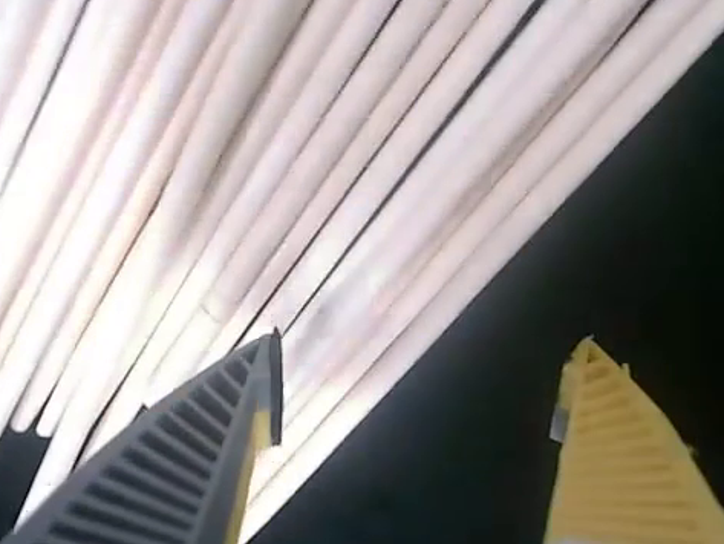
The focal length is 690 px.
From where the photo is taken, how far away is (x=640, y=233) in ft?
0.44

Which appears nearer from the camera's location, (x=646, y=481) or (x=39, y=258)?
(x=646, y=481)

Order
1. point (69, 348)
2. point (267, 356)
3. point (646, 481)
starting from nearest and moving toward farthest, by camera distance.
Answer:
point (646, 481) → point (267, 356) → point (69, 348)

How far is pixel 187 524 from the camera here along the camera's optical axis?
0.291ft

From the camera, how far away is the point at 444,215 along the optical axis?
134 millimetres

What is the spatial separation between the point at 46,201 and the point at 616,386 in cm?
11.0

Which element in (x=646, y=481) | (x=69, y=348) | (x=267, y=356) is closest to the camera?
(x=646, y=481)

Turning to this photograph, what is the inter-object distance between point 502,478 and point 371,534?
1.31 inches

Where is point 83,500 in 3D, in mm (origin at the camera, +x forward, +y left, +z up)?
(88, 35, -29)

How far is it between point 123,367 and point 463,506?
81mm

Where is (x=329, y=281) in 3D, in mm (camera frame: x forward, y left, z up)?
(141, 7, -2)

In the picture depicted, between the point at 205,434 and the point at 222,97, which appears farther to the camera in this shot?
the point at 222,97

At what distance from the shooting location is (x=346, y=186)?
134mm

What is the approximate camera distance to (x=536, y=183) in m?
0.13

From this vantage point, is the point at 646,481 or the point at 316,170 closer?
the point at 646,481

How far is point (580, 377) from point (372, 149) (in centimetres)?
5.5

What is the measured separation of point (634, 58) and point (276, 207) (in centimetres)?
7.1

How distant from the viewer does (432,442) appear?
0.15m

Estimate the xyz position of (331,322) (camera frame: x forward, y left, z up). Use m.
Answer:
(0.144, 0.006, -0.010)

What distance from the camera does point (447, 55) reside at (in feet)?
0.41

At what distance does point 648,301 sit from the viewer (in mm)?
139

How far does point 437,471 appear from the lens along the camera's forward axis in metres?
0.15

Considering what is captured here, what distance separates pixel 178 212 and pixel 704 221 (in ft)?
0.33
